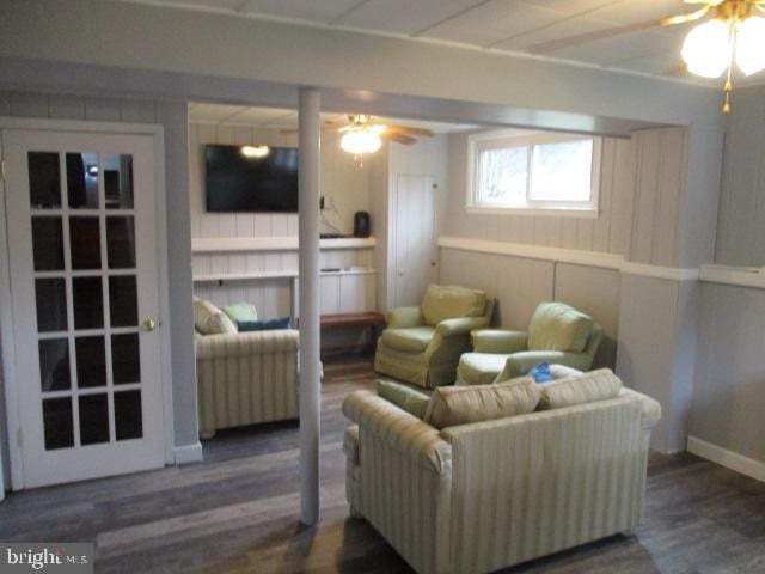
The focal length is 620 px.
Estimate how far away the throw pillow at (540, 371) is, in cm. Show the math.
Opposite edges: (528, 373), (551, 373)
True size ≈ 12.4 cm
Size in pixels = 551 - 528 = 23 px
Distance = focal length * true size / size in pixels = 620 * 12.4 / 23 = 334.3 cm
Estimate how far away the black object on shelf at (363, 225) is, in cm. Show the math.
Opposite edges: (362, 210), (362, 237)
True size ≈ 30.7 cm
Size in pixels = 237 - 210 = 27 px
Distance = focal length * true size / size in pixels = 620 * 30.7 / 27 = 705.0 cm
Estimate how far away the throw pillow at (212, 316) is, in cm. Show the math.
Opposite edges: (194, 327), (236, 327)
True size ≈ 31.7 cm
Size in pixels = 236 - 194 = 42 px
Distance = focal length * true size / size in pixels = 620 * 31.7 / 42 = 468.0 cm
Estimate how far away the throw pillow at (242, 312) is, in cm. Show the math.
Opposite edges: (225, 312), (257, 311)
True size ≈ 27.8 cm
Size in pixels = sqrt((257 - 225)^2 + (312 - 311)^2) = 32 px
Distance = focal length * true size / size in pixels = 620 * 27.8 / 32 = 538.6 cm
